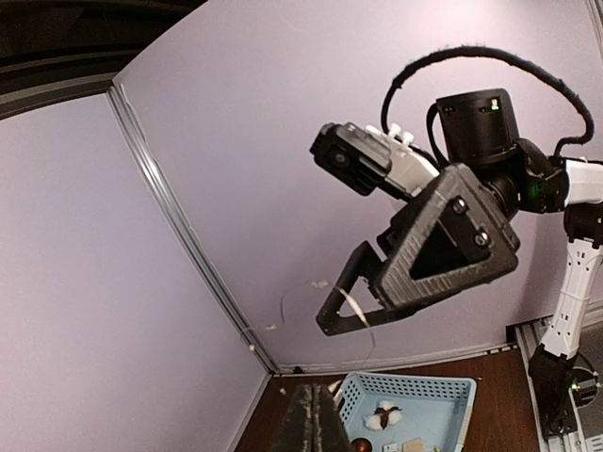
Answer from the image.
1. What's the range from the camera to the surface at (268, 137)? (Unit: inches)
24.4
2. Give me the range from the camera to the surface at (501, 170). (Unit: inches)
9.2
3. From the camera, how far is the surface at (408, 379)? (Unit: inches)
23.9
